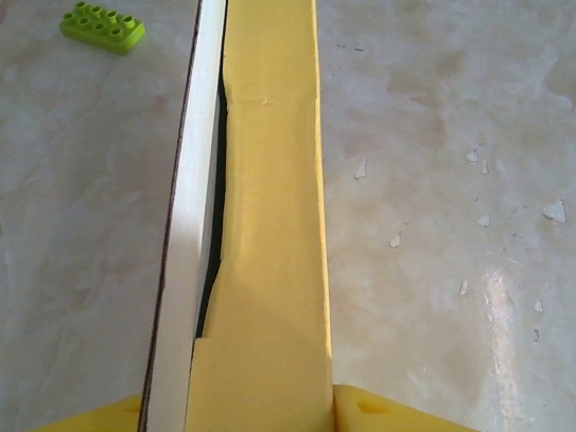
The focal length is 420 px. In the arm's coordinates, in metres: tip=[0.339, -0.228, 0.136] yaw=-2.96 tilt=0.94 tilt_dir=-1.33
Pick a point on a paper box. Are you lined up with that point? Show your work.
Paper box: pixel (265, 262)
Going straight down, the gripper lands at: (255, 408)
Offset right in the image ≈ 0.003 m
Offset up in the image ≈ 0.029 m
Image right, in the arm's axes = (cos(yaw), sin(yaw)) = (cos(-2.96), sin(-2.96)) = (-0.984, -0.181)
Image up, in the arm's axes = (-sin(yaw), cos(yaw)) = (0.181, -0.984)
Move = offset right · image right + offset up · image up = 0.003 · (-0.984, -0.181) + 0.029 · (0.181, -0.984) = (0.002, -0.029) m
Target = tip + move = (0.339, -0.228) + (0.002, -0.029) = (0.341, -0.257) m
Length of the move = √(0.002² + (-0.029)²) = 0.029 m
Lined up (within 0.02 m)? 0.029 ≥ 0.02, so no
